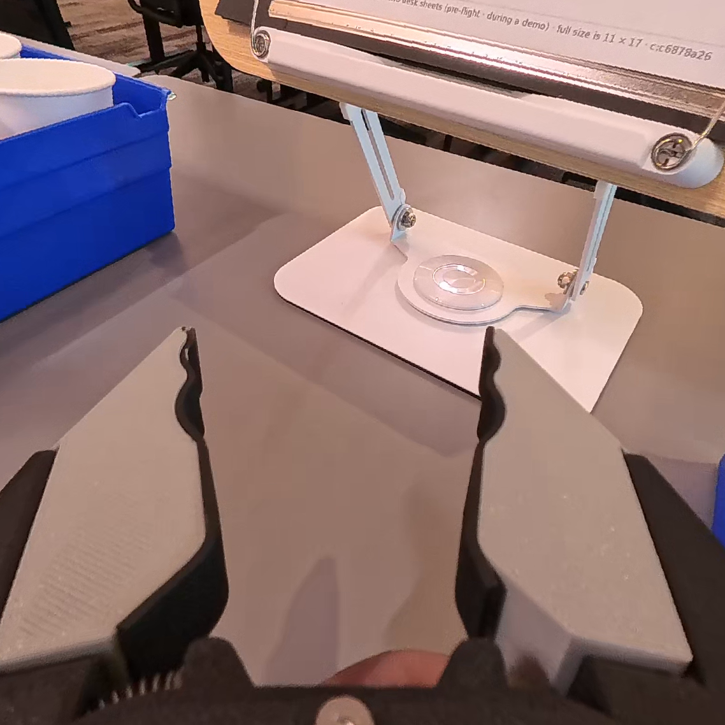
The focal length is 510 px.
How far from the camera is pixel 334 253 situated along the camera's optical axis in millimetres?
395

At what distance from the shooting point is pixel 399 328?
1.096ft

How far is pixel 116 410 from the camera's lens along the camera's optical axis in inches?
3.78

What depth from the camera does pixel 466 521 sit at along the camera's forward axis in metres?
0.077

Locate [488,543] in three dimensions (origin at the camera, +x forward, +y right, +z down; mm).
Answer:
(73, 18, 26)

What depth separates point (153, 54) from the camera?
10.517 ft

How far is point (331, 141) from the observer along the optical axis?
56.2cm

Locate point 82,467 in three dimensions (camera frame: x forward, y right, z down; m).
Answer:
(0.083, -0.047, 0.018)

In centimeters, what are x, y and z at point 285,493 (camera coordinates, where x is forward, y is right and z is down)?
(24.4, -3.8, 6.4)

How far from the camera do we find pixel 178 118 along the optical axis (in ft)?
1.920

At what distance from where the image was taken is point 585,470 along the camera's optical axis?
8.7cm

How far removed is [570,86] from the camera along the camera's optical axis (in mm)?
202

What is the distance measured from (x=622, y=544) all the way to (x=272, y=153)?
53.1cm
